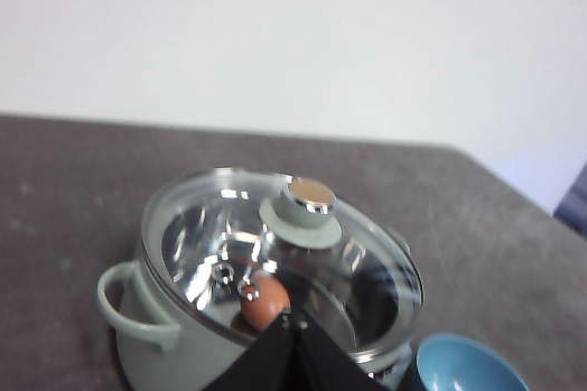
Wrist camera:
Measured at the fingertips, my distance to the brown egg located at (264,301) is 12.7 inches.
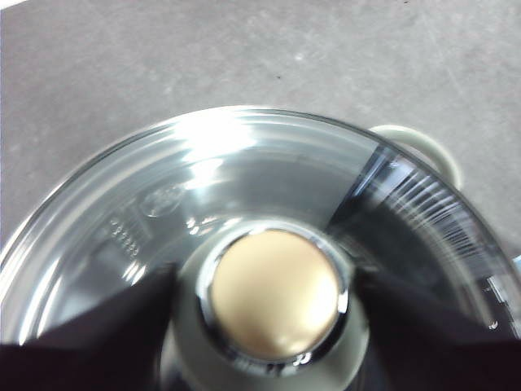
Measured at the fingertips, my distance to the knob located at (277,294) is 0.8 inches.
